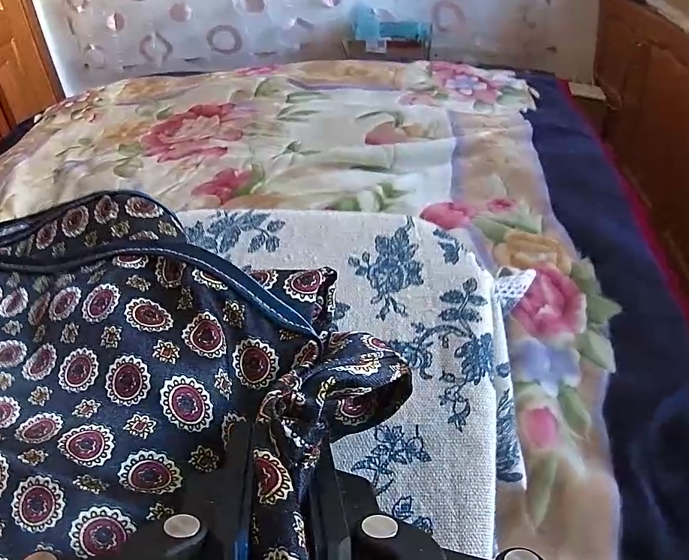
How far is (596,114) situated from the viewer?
1.593m

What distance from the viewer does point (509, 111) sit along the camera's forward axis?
961 mm

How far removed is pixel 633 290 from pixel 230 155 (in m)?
0.710

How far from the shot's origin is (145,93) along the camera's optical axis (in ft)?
3.786

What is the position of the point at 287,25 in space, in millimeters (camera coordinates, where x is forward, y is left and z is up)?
(1676, 191, 1008)

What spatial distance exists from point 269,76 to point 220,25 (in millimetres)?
792

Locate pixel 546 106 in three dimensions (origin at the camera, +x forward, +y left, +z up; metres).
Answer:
(0.990, -0.481, 0.409)

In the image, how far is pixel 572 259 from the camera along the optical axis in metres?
0.615

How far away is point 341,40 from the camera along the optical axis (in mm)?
1698

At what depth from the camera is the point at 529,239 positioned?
64.3cm

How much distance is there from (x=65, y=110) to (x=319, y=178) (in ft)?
2.833

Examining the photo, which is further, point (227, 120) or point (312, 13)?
point (312, 13)

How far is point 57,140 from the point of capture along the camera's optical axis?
0.974m

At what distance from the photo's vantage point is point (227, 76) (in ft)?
3.870

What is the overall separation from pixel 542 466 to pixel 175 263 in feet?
1.284

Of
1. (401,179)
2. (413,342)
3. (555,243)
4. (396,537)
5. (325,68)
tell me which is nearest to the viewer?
(396,537)

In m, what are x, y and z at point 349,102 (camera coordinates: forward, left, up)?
(1.000, -0.019, 0.392)

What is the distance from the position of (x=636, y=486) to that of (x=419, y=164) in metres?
0.593

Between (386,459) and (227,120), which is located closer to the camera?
(386,459)

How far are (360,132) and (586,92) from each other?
124.8cm

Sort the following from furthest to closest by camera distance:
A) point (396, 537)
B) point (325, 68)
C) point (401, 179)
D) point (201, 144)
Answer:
point (325, 68), point (201, 144), point (401, 179), point (396, 537)

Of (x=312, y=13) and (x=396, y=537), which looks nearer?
(x=396, y=537)

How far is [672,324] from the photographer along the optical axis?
52.8cm
